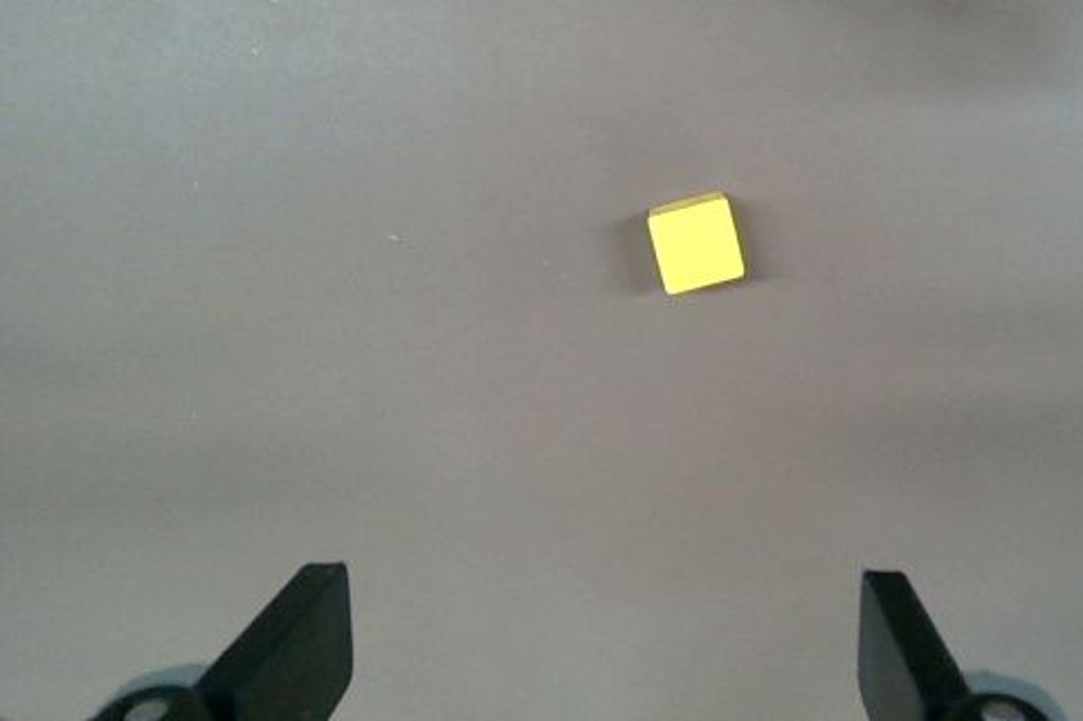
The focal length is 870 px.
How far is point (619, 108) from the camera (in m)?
0.559
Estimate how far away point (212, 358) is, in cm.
58.8
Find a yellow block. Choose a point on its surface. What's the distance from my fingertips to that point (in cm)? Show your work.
Where the fingertips would meet: at (613, 591), depth ~ 16.4 cm
Yellow block: at (693, 232), depth ~ 52.3 cm
Ahead = object depth - fingertip depth = 52.3 - 16.4 = 35.9 cm
Right of the fingertips ~ 2.4 cm
Down from the fingertips ~ -8.5 cm
Distance = sqrt(ahead**2 + right**2 + down**2) = sqrt(35.9**2 + 2.4**2 + (-8.5)**2) = 37.0 cm
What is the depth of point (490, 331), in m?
0.586
